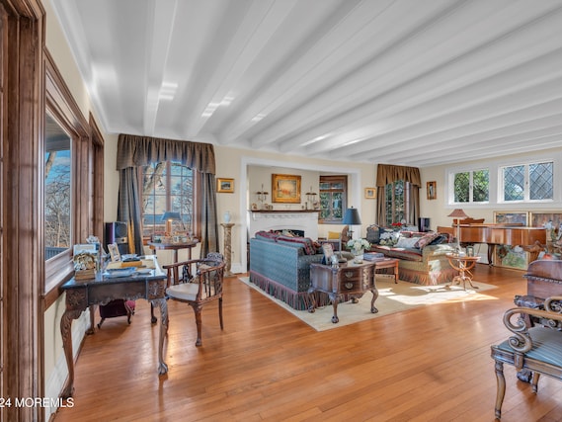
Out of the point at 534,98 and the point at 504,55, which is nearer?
the point at 504,55

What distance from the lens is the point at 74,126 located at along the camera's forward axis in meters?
2.93

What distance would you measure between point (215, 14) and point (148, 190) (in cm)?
409

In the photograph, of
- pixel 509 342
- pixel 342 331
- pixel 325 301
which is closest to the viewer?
pixel 509 342

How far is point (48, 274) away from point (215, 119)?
344cm

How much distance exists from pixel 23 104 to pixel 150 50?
130cm

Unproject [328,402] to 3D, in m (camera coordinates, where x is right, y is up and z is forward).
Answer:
(0.32, -1.28, 1.94)

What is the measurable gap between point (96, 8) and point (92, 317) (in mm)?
2863

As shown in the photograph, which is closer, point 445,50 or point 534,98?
point 445,50

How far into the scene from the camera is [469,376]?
2.22m

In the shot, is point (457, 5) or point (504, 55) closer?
point (457, 5)

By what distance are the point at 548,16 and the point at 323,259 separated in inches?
119

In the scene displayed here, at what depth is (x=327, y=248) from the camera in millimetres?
3676

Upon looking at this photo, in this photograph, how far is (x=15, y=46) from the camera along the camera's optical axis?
1.53m

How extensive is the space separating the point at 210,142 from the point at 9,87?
443 cm

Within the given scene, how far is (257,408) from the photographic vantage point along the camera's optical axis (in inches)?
74.8

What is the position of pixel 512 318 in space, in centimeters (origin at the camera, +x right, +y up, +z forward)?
(291, -135, 355)

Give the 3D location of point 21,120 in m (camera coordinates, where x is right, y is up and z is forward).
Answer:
(-1.31, 0.46, 1.53)

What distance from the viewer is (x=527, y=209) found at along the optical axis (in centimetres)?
629

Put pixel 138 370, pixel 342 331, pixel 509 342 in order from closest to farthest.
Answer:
pixel 509 342 < pixel 138 370 < pixel 342 331

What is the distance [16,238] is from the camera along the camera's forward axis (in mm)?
1515

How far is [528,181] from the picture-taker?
6.38 meters

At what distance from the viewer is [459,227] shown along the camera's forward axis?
5.85 metres
